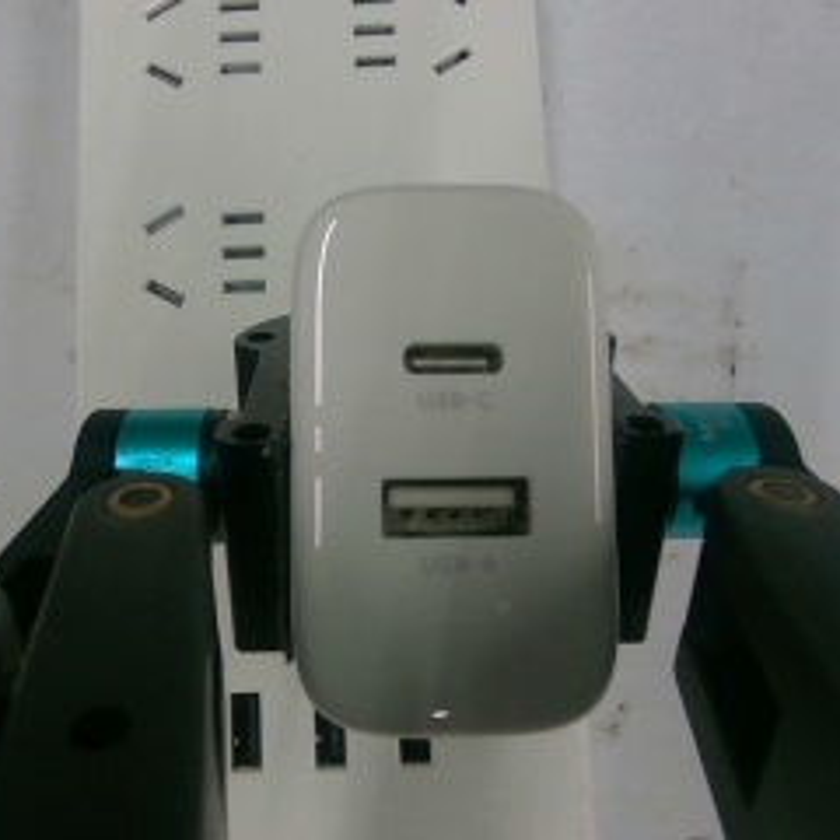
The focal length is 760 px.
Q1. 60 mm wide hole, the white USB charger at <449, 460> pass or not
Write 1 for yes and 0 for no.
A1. 1

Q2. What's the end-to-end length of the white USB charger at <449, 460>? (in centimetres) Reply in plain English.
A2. The physical length of the white USB charger at <449, 460> comes to roughly 5.9 cm.

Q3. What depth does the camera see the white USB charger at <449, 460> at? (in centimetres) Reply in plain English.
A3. The z-distance from the camera to the white USB charger at <449, 460> is 8.0 cm.

